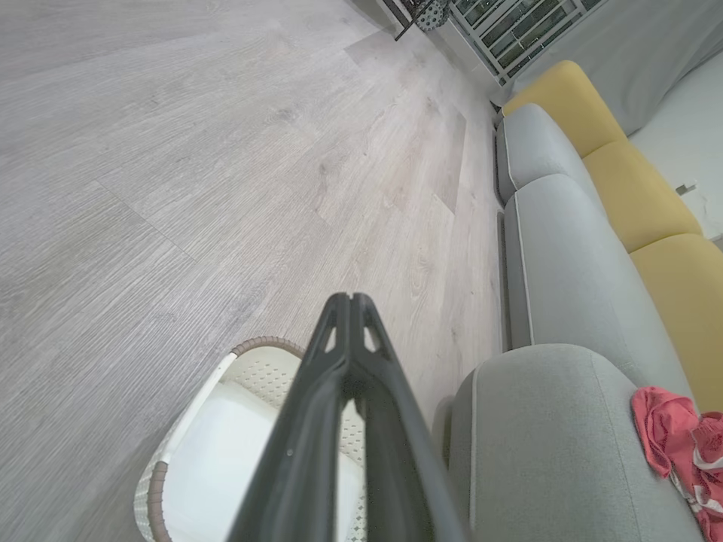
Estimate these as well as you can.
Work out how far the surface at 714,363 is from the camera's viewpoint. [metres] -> About 1.233 m from the camera.
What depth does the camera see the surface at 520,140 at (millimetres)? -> It's roughly 2189 mm from the lens.
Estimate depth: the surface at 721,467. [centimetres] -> The surface at 721,467 sits about 49.0 cm away.
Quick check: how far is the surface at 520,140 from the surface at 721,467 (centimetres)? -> It's about 205.5 cm.
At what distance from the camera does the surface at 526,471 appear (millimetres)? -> About 555 mm.
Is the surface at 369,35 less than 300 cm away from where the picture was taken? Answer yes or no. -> yes
